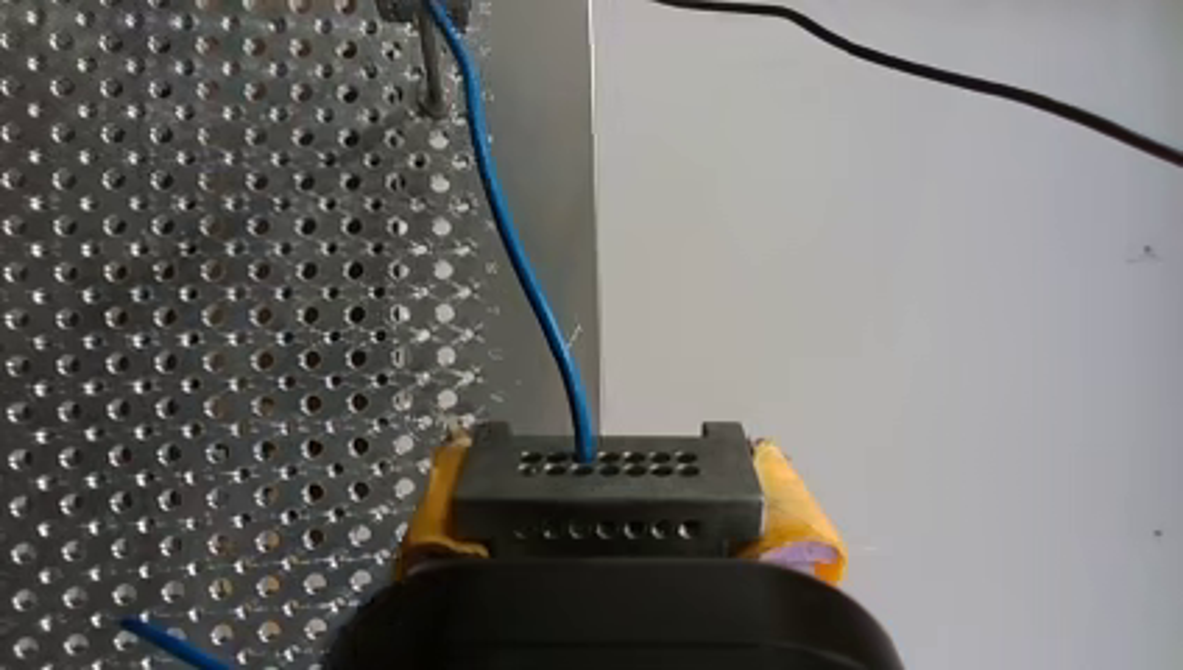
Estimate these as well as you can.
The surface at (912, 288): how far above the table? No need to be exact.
0.00 metres
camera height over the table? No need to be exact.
0.40 metres
